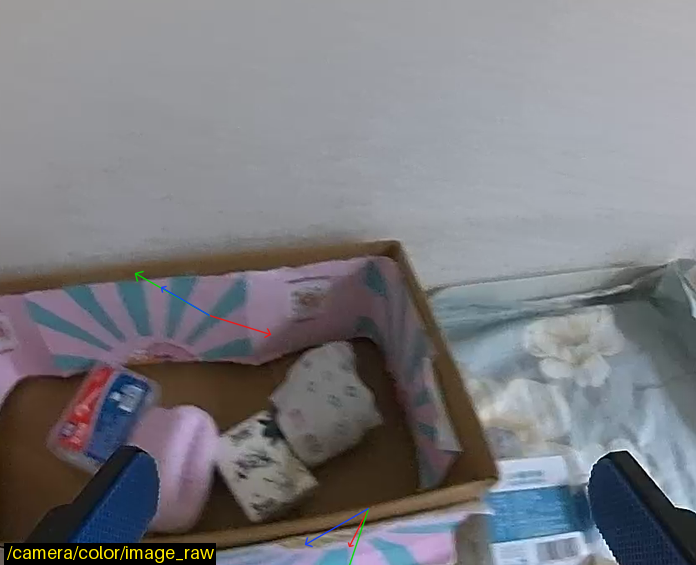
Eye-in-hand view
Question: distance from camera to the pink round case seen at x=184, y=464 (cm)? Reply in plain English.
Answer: The picture puts the pink round case seen at x=184, y=464 at a depth of 30.5 centimeters.

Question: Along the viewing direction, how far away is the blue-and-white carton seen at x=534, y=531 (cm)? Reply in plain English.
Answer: From the lens, the blue-and-white carton seen at x=534, y=531 is about 31.0 centimeters away.

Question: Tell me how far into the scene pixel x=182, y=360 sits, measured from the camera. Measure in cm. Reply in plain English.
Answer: Along the camera's viewing axis, pixel x=182, y=360 is 37.2 centimeters out.

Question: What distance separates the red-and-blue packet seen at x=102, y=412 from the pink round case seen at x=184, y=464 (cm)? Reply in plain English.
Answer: The 3D distance between the red-and-blue packet seen at x=102, y=412 and the pink round case seen at x=184, y=464 comes to 7.7 centimeters.

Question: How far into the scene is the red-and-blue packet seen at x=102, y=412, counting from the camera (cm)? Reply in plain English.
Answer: The camera is separated from the red-and-blue packet seen at x=102, y=412 by 32.7 centimeters.

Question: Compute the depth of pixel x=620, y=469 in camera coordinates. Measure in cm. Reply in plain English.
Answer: The distance from the camera to pixel x=620, y=469 is 9.0 centimeters.

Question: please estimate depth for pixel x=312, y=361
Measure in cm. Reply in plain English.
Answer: Along the camera's viewing axis, pixel x=312, y=361 is 36.2 centimeters out.

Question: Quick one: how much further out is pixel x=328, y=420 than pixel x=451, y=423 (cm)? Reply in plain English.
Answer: Relative to pixel x=451, y=423, pixel x=328, y=420 is further back by 6.0 centimeters.

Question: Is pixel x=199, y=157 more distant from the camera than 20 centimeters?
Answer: Yes.

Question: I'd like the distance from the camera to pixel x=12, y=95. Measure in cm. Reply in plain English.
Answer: Pixel x=12, y=95 appears at a camera distance of 22.4 centimeters.

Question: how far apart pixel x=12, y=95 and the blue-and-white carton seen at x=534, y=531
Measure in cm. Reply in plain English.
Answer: The direct distance between pixel x=12, y=95 and the blue-and-white carton seen at x=534, y=531 works out to 43.0 centimeters.

